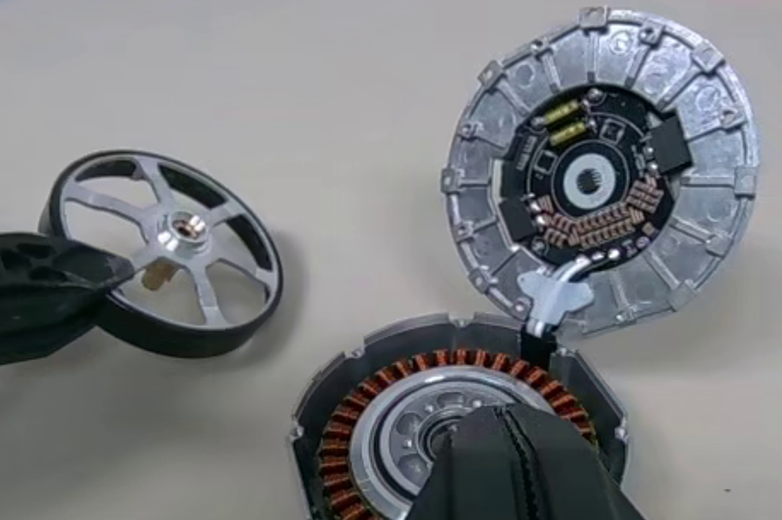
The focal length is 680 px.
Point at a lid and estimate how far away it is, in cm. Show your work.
Position in the image: (598, 178)
Edges: (449, 214), (753, 122)
Apparent span = sqrt((753 - 449)^2 + (214 - 122)^2) = 318 px
Physical span: about 9.0 cm
Depth = focal length * physical span / apparent span = 680 * 9.0 / 318 = 19.2 cm
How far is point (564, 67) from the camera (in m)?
0.193
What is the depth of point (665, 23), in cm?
17.6
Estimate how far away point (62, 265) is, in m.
0.184
